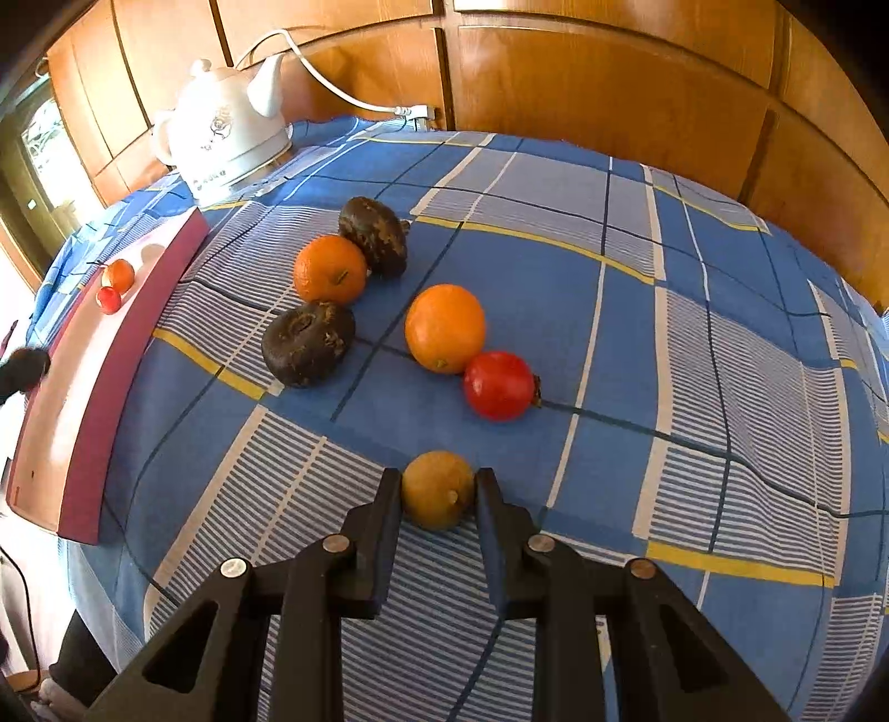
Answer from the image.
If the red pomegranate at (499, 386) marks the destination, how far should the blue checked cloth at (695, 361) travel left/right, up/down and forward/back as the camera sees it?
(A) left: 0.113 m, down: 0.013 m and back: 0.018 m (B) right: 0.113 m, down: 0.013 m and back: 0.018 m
(A)
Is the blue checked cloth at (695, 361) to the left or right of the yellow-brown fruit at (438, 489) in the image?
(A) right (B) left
(A)
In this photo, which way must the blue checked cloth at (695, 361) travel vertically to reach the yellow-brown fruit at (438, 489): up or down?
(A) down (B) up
(A)
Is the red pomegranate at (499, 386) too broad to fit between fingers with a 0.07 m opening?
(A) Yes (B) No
(B)
